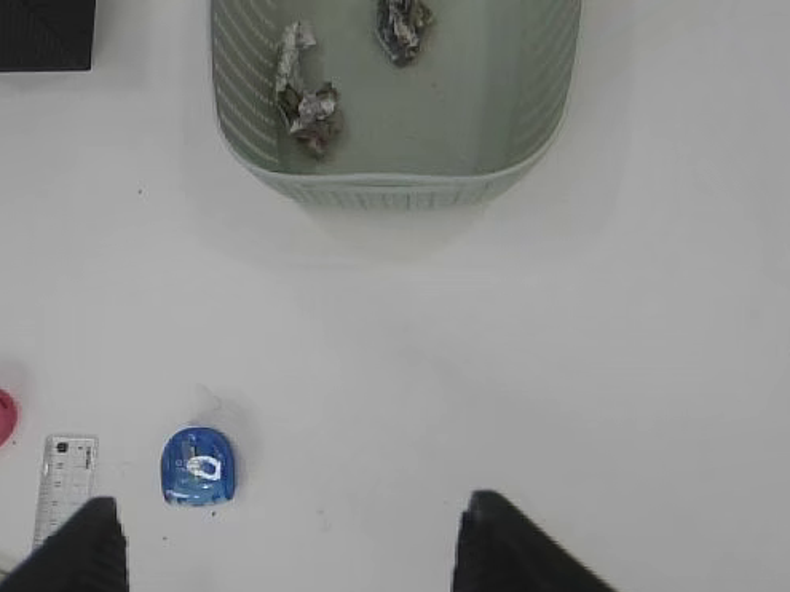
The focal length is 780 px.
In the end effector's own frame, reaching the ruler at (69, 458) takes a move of 4.5 inches to the left, 6.2 inches down and 10.7 inches forward.
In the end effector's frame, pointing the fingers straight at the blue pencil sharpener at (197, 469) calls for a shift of 1.6 inches to the left and 5.8 inches down.
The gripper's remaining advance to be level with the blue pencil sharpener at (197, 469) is 9.5 inches.
